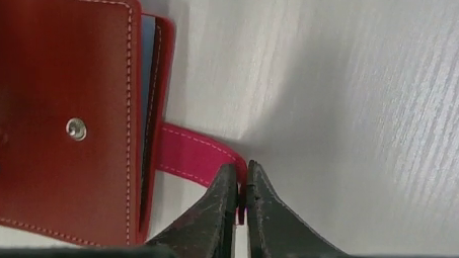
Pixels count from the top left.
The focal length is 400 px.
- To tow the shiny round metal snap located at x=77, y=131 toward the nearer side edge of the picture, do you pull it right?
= no
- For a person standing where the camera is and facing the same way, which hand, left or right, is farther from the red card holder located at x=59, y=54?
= right
